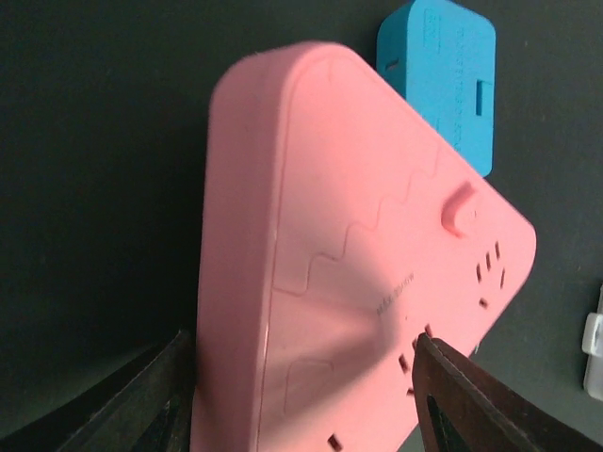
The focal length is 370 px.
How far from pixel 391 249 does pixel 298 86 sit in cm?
4.2

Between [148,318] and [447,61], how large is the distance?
13.6 cm

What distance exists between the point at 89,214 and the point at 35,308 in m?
0.027

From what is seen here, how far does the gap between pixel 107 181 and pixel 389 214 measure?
2.91 inches

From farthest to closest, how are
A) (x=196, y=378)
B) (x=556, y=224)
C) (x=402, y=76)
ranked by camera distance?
(x=556, y=224)
(x=402, y=76)
(x=196, y=378)

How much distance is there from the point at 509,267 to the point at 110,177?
0.428ft

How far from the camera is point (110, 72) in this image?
3.84 inches

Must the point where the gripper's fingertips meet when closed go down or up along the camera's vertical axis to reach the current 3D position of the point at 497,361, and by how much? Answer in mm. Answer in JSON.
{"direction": "down", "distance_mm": 36}

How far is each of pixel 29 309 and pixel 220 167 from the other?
0.064 meters

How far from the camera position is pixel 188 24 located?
107mm

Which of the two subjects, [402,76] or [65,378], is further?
[402,76]

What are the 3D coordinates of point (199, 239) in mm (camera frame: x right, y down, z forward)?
(-31, 3, 112)

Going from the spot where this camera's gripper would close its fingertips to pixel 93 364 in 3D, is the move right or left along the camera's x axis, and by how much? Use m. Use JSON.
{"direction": "left", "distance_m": 0.057}

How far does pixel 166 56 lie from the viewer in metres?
0.104

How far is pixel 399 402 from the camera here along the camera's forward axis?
10.0 centimetres

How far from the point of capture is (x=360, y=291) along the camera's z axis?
0.264 feet

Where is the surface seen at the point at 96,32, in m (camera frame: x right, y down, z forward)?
(-0.054, -0.051, 0.096)

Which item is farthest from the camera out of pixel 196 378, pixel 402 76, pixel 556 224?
pixel 556 224

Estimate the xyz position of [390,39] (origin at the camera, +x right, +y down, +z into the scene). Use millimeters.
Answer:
(32, -69, 134)

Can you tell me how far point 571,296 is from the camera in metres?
0.229

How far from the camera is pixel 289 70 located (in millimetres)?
66

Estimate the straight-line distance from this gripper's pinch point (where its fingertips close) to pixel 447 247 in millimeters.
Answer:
48

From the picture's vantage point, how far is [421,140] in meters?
0.087

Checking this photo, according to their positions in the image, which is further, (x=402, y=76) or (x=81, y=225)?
(x=402, y=76)

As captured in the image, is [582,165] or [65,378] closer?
[65,378]

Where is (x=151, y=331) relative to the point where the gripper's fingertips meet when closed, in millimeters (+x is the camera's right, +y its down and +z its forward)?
(-44, -3, 10)

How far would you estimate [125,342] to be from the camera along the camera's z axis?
103 mm
